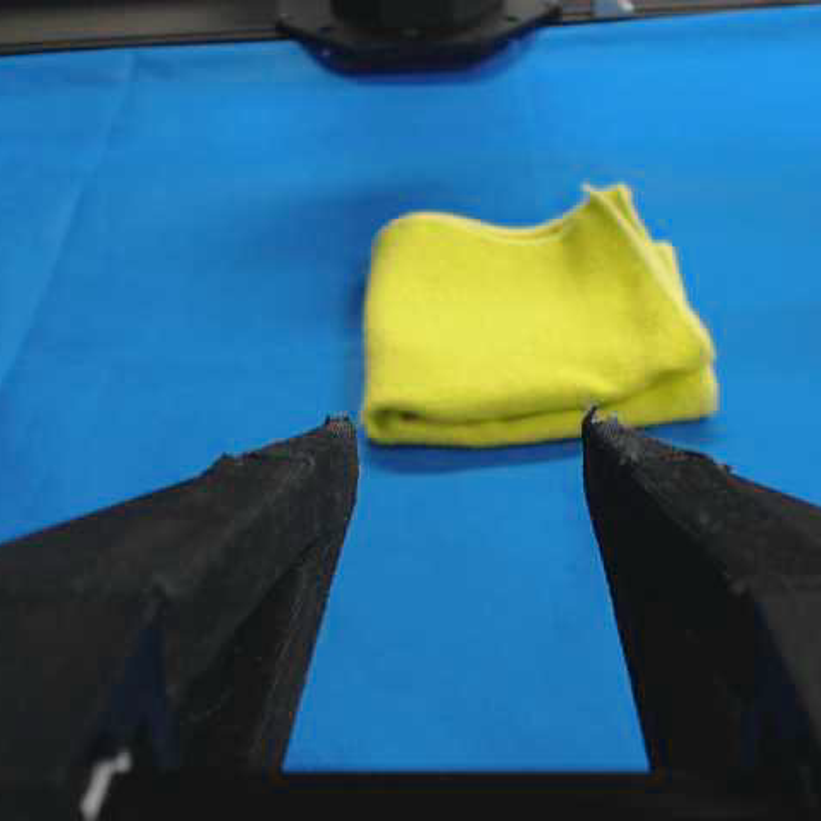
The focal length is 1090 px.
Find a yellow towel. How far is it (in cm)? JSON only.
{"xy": [524, 327], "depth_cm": 48.5}
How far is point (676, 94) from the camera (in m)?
0.704
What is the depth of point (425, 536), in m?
0.422
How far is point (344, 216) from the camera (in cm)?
60.9
